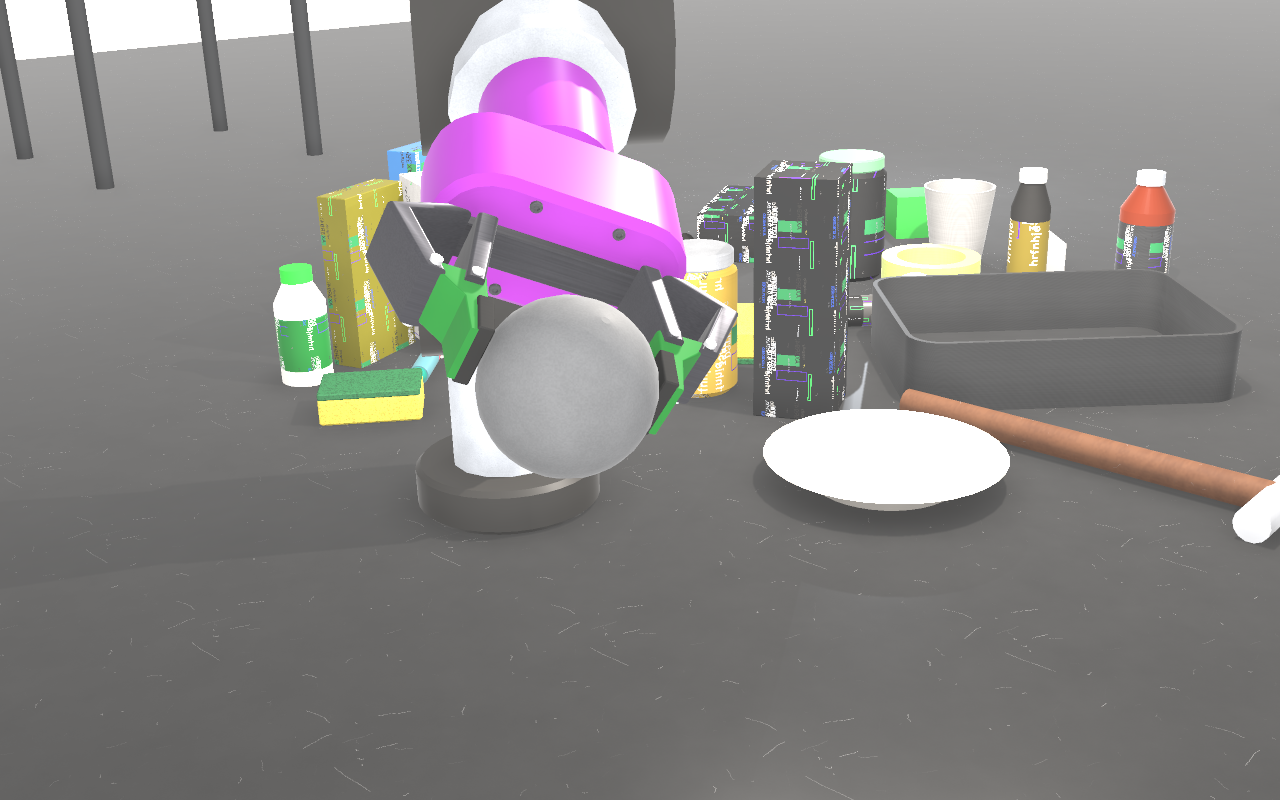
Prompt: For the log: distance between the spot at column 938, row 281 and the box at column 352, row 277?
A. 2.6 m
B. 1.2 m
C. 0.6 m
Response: C

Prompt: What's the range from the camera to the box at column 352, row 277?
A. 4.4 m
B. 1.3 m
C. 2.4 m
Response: B

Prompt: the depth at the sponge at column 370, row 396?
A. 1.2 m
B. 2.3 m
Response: A

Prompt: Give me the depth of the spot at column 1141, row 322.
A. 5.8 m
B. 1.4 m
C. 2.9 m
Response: B

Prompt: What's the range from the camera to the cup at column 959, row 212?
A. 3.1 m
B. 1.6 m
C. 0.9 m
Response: B

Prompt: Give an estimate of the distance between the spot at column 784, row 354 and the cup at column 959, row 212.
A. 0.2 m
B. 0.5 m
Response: B

